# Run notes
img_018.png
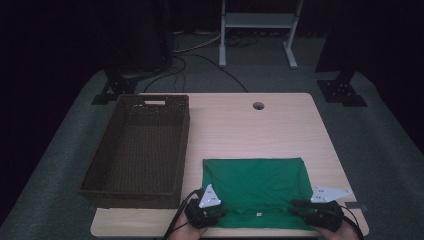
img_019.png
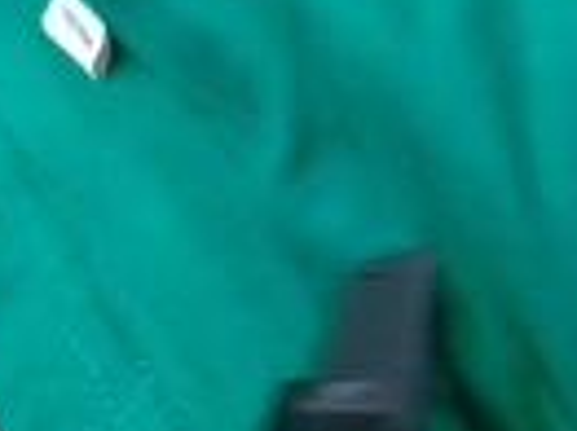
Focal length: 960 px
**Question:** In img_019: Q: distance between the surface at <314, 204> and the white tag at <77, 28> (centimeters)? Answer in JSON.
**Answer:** {"value_cm": 5.7}

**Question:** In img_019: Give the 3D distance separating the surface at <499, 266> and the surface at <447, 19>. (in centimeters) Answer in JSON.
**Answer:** {"value_cm": 4.9}

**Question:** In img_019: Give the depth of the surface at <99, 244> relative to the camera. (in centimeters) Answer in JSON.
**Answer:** {"value_cm": 15.3}

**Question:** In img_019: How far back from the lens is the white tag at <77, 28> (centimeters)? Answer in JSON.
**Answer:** {"value_cm": 17.4}

